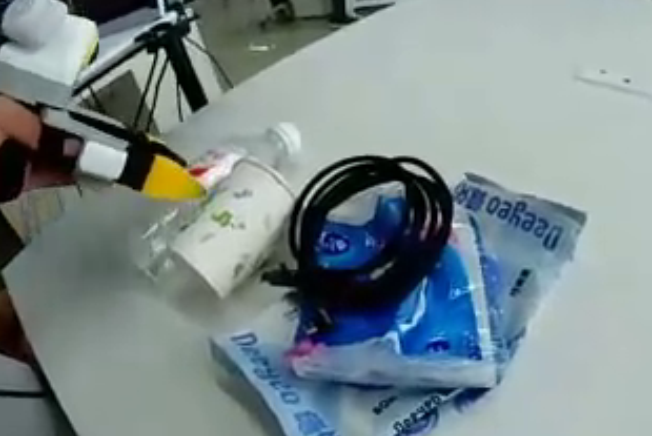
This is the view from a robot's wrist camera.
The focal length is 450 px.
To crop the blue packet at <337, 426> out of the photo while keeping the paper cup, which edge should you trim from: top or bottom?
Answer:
Bottom.
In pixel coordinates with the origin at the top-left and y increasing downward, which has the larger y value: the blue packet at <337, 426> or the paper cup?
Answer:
The blue packet.
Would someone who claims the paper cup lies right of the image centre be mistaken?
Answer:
Yes.
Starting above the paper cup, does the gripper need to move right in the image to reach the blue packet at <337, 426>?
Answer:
Yes.
